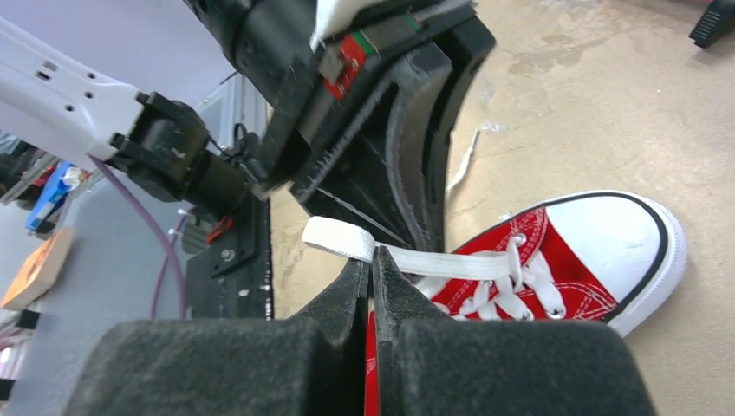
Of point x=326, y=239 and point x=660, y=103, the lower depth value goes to point x=326, y=239.
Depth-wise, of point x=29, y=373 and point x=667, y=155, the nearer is point x=667, y=155.
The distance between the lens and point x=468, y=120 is 0.33 m.
